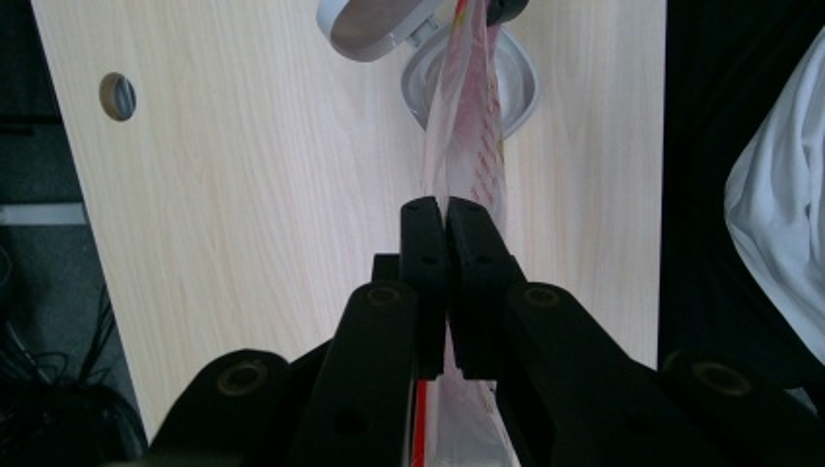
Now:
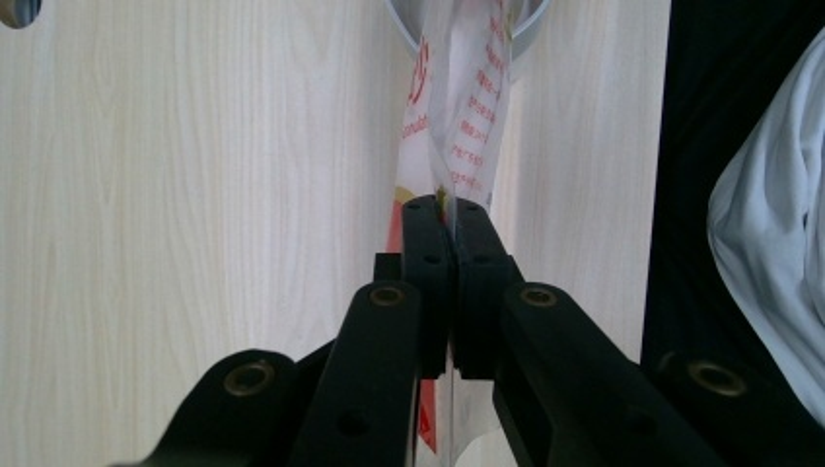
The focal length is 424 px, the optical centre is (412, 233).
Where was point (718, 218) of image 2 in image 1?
[732, 206]
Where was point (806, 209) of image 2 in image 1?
[808, 201]
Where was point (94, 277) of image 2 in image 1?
[216, 305]
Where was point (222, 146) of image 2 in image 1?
[293, 197]
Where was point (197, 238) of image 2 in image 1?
[286, 270]
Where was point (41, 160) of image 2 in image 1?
[161, 221]
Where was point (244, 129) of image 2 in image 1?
[307, 182]
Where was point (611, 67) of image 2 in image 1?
[614, 94]
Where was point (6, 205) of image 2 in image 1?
[144, 257]
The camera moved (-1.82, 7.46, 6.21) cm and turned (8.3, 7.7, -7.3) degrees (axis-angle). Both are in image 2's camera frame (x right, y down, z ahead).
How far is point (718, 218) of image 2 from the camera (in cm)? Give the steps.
In image 1: (732, 206)
Lens distortion: small
With the camera's turn undone = (732, 206) rotated by (-8.3, -7.7, 7.3) degrees = (649, 301)
Shift in y = 301 - 218 = 83 px
Pixels from centre = 301 - 233 = 68 px
Depth = (focal length * move down - pixels from centre * move ahead) / shift = (424 * 7.46 - 68 * 6.21) / 83 = (3163.04 - 422.28) / 83 = 2740.76 / 83 = 33.0 cm
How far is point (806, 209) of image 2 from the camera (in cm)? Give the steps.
In image 1: (808, 201)
Lens distortion: small
With the camera's turn undone = (808, 201) rotated by (-8.3, -7.7, 7.3) degrees = (712, 305)
Shift in y = 305 - 209 = 96 px
Pixels from centre = 305 - 233 = 72 px
Depth = (focal length * move down - pixels from centre * move ahead) / shift = (424 * 7.46 - 72 * 6.21) / 96 = (3163.04 - 447.12) / 96 = 2715.92 / 96 = 28.3 cm
